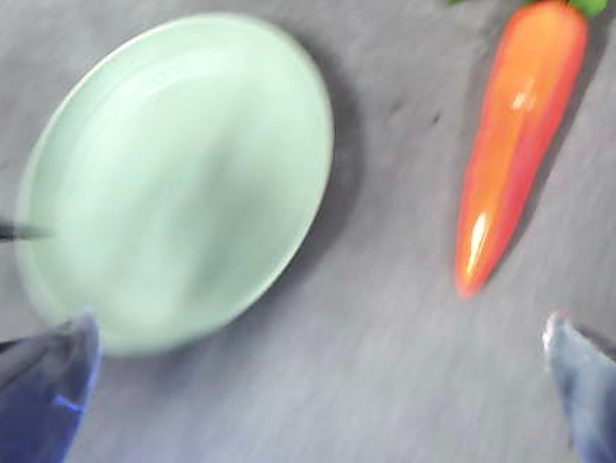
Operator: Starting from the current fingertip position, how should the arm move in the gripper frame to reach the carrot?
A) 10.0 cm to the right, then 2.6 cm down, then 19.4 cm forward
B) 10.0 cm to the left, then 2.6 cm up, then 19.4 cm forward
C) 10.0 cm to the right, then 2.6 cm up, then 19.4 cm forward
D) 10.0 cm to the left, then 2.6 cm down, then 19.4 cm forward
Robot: C) 10.0 cm to the right, then 2.6 cm up, then 19.4 cm forward
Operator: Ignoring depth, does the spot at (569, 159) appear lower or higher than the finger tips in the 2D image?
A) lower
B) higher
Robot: B) higher
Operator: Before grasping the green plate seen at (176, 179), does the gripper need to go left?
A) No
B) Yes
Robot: B) Yes
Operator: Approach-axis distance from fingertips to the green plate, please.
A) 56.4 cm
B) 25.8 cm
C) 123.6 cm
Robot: B) 25.8 cm
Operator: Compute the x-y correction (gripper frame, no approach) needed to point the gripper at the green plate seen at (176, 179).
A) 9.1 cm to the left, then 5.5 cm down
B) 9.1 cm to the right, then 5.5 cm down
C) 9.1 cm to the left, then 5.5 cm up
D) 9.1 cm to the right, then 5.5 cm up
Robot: A) 9.1 cm to the left, then 5.5 cm down
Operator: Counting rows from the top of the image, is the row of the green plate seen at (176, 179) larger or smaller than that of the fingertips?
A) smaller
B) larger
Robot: A) smaller
